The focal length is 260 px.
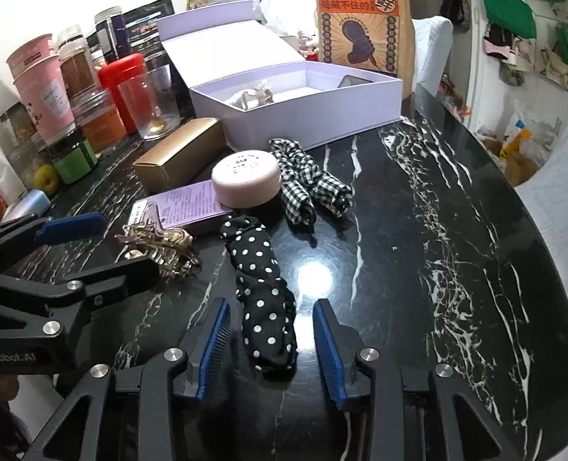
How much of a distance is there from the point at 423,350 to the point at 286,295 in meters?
0.08

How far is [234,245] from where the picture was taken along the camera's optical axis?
0.14 m

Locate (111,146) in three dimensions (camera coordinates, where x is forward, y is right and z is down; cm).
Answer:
(34.5, -28.8, -14.5)

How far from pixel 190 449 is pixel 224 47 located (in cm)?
54.9

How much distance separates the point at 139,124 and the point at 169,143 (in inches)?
6.59

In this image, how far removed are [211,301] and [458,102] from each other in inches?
92.03

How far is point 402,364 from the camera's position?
0.10m

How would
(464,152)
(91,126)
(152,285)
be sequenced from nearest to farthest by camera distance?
(152,285) → (464,152) → (91,126)

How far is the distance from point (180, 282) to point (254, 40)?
48.2 centimetres

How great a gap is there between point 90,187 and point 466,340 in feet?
1.38

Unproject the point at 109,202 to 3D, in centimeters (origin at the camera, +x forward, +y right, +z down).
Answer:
(24.0, -19.5, -3.3)

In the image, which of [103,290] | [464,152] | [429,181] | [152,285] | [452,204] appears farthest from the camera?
[464,152]

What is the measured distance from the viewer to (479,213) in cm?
16.7

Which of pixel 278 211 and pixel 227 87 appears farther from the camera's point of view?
pixel 227 87

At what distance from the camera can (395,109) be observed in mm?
285

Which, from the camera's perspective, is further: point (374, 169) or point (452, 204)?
point (374, 169)

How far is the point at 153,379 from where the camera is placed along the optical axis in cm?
6.0

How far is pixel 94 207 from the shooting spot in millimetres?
237

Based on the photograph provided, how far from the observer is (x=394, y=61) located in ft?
1.01

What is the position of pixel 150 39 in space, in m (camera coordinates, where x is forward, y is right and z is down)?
(0.379, -0.277, -0.410)

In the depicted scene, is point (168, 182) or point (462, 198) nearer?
point (462, 198)

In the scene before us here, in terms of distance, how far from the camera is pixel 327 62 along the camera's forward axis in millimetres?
378

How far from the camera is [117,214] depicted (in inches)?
8.64
